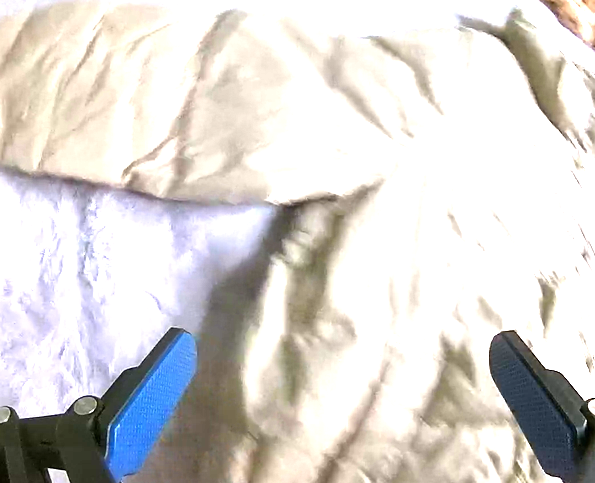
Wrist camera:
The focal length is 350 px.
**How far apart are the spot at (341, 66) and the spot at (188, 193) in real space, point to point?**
Approximately 145mm.

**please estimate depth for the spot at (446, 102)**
Approximately 241mm.

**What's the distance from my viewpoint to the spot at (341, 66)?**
Approximately 238mm.

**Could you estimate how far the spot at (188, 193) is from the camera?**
Approximately 200mm.

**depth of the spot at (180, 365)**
Approximately 104mm.

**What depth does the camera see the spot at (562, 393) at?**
Approximately 62mm.

